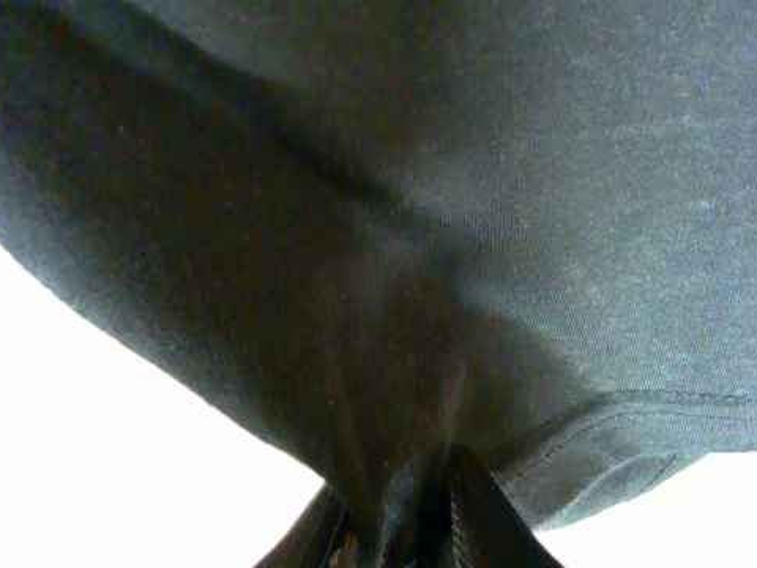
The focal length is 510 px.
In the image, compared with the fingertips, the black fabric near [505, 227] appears higher.
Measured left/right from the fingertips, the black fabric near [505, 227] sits 2.2 cm right.
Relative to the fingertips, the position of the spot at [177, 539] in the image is lower.
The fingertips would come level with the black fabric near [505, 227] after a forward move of 4.2 cm.
